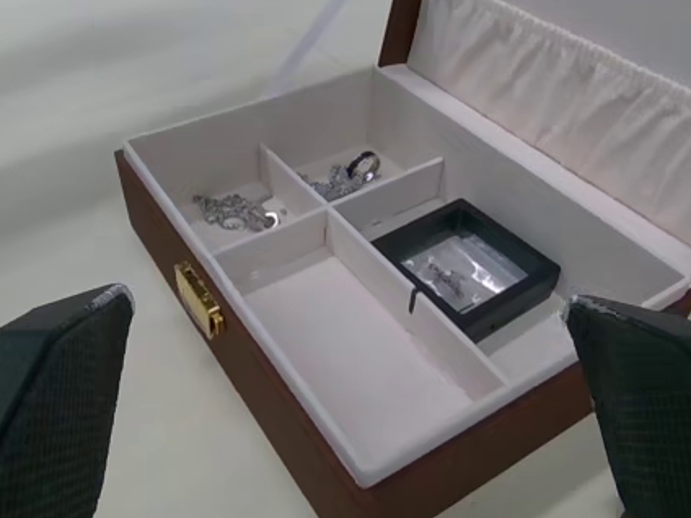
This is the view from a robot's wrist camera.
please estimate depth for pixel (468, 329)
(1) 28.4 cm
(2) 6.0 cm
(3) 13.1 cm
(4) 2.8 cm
(1) 28.4 cm
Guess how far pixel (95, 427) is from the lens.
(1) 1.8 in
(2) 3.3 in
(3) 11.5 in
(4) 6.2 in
(2) 3.3 in
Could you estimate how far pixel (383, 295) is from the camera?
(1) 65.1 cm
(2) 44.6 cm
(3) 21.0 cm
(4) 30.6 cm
(4) 30.6 cm
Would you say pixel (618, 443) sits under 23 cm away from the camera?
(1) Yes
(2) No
(1) Yes
